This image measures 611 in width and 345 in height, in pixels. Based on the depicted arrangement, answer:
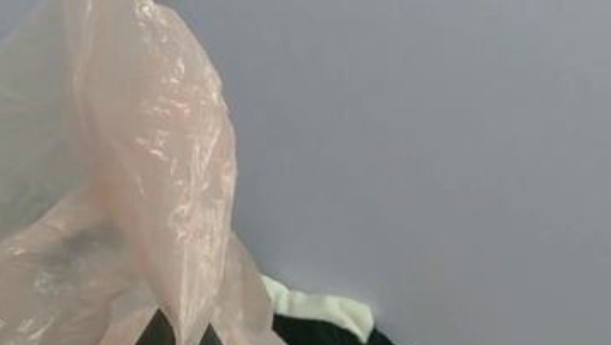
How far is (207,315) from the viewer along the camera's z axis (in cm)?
11.6

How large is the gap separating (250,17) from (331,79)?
0.108 meters

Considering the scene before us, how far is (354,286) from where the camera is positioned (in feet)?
2.492

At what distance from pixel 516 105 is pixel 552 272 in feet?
0.502

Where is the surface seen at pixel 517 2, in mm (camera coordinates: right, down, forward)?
(179, -146, 687)

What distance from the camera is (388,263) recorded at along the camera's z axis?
2.451 ft

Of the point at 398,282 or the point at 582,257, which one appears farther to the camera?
the point at 398,282

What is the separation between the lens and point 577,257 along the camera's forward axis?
27.15 inches

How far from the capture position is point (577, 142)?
2.235 feet

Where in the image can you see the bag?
(9,251)

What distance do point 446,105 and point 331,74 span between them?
0.373 ft

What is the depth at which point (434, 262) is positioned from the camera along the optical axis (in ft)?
2.401

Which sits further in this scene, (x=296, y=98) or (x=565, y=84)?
(x=296, y=98)

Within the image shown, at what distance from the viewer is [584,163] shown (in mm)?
682

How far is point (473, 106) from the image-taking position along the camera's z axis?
2.319 feet

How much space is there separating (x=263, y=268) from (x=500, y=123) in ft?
0.910

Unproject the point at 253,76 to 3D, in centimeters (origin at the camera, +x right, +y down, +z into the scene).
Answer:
(-5.7, -9.9, 77.3)
